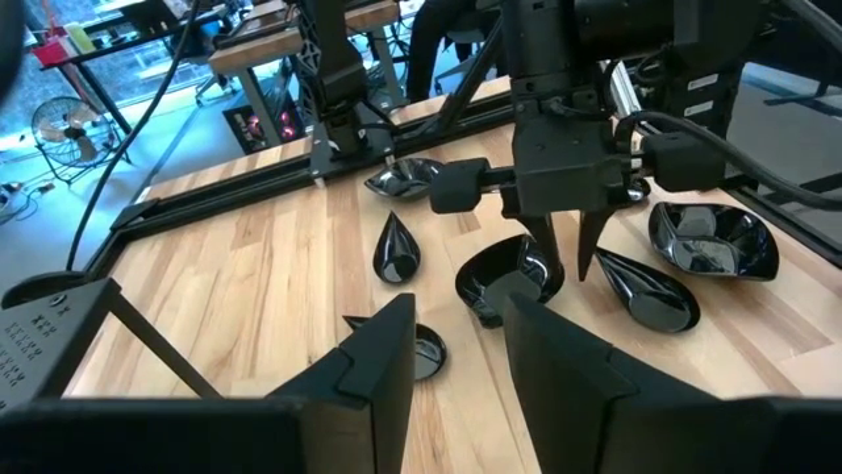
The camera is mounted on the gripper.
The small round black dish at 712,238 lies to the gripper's right.
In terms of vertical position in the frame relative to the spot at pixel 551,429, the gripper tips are further up.
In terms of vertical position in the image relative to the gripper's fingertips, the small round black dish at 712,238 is further up.
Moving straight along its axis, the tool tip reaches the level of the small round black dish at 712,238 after 222 millimetres.
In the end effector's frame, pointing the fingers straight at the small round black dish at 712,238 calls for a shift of 219 millimetres right and 58 millimetres down.
